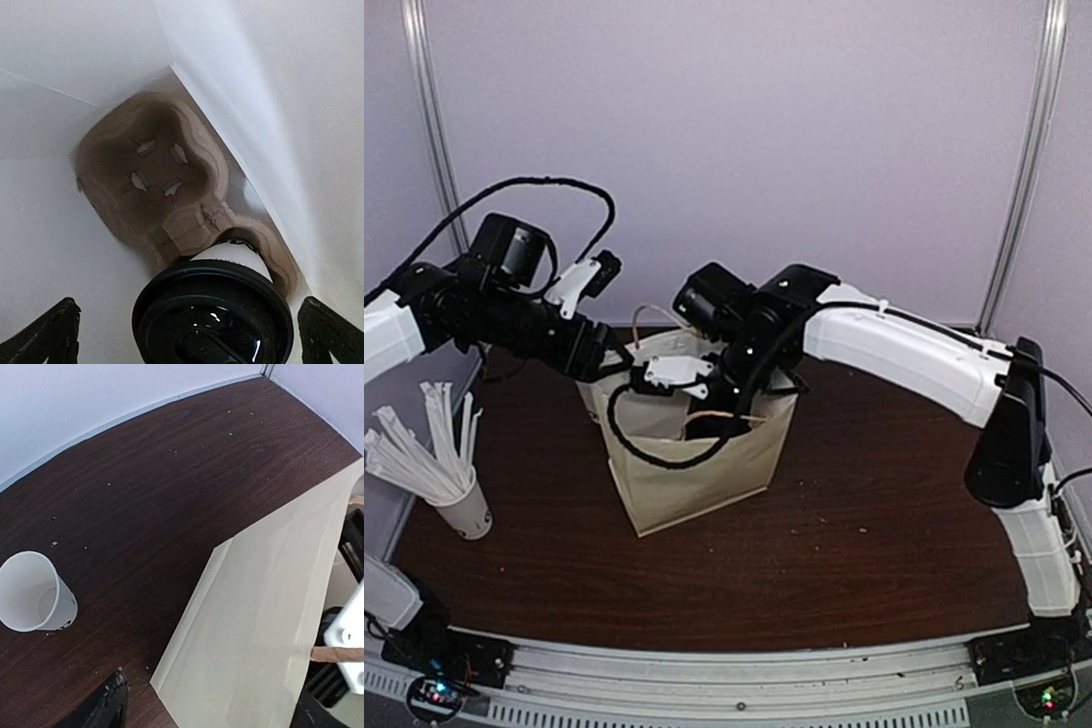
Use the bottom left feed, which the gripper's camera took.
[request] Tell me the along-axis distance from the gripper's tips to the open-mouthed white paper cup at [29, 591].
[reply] 17.3 centimeters
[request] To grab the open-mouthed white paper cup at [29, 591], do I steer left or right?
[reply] left
